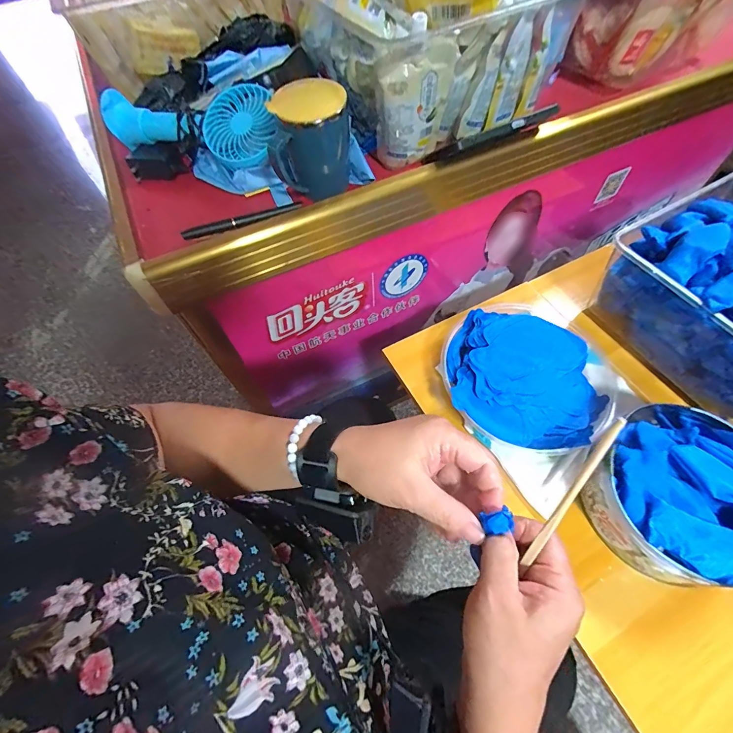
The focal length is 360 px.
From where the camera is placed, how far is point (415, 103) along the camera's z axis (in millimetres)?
414

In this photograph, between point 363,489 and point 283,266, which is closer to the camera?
point 363,489

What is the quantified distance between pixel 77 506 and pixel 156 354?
41.23 inches

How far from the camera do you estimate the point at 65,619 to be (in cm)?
15.4

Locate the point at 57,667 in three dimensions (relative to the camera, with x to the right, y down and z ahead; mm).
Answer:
(-129, 125, 151)

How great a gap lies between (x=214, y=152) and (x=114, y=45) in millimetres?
197

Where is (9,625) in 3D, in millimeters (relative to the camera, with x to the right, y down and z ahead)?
(-143, 104, 145)

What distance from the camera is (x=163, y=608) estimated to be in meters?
0.179

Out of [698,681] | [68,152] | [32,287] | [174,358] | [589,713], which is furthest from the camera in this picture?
[68,152]

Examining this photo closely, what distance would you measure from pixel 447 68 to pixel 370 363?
1.669ft

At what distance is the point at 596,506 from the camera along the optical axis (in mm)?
426

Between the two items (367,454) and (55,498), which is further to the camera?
(367,454)

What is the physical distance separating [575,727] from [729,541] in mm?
606

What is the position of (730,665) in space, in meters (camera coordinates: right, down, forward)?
(0.374, 0.306, 0.371)

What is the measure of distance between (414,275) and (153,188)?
394mm

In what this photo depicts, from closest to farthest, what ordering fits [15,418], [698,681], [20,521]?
[20,521] → [15,418] → [698,681]

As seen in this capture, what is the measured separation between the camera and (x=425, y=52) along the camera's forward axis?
14.78 inches

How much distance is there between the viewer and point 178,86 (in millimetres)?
500

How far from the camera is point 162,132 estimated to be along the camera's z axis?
47.0cm

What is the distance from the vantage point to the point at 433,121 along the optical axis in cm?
44.5

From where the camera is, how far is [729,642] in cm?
38.0

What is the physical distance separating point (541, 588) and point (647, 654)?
0.913 ft

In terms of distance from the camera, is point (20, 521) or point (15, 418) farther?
point (15, 418)
